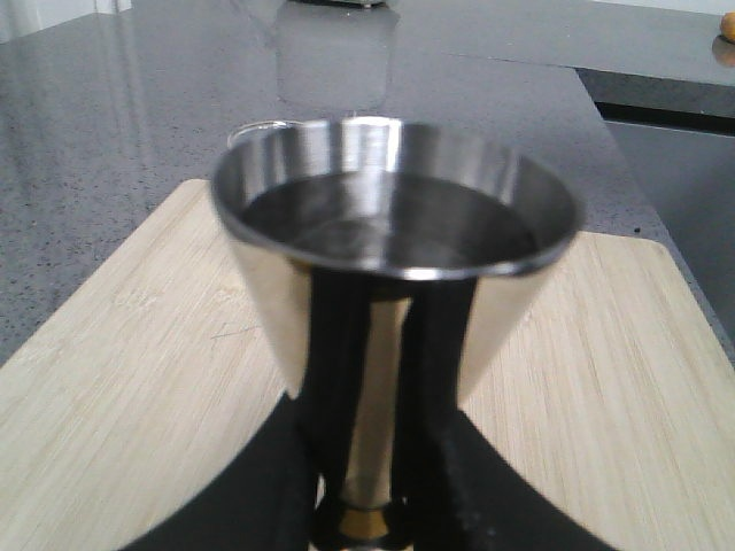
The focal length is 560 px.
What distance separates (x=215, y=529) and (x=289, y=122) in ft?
1.470

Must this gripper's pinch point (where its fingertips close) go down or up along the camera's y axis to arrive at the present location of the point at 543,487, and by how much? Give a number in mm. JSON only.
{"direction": "down", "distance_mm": 42}

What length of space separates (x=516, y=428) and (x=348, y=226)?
12.8cm

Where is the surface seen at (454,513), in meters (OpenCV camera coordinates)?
(0.010, 0.031, 0.067)

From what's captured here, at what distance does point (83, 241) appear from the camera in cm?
31.0

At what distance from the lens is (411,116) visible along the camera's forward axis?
1.703ft

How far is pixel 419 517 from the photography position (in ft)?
0.220

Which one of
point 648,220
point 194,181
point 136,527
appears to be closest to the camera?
point 136,527

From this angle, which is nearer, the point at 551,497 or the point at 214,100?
the point at 551,497

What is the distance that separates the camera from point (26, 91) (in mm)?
492

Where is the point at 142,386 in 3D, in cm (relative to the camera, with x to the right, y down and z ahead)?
(-8.1, 4.8, 20.4)

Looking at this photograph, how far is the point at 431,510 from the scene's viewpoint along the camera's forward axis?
0.230 ft

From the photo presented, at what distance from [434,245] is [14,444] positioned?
0.513 ft

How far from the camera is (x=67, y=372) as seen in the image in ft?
0.677

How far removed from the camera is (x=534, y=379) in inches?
8.73

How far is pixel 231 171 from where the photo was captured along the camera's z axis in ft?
0.290

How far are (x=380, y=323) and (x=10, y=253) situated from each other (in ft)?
0.980

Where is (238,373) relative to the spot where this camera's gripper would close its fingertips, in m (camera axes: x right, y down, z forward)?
(-0.048, 0.012, 0.097)

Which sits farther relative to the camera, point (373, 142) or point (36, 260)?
point (36, 260)

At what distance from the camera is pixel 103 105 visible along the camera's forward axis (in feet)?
1.577

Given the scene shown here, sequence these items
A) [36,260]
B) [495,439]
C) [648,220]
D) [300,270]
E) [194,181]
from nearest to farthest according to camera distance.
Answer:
[300,270]
[495,439]
[36,260]
[194,181]
[648,220]

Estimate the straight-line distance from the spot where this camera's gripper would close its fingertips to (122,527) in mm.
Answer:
94

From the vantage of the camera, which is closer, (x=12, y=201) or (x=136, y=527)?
(x=136, y=527)

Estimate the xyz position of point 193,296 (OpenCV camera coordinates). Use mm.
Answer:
(-76, 19, 248)

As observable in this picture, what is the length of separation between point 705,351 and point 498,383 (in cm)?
9.7

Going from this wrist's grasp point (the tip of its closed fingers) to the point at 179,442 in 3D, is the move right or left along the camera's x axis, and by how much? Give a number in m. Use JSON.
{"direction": "left", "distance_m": 0.061}

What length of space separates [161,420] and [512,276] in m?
0.164
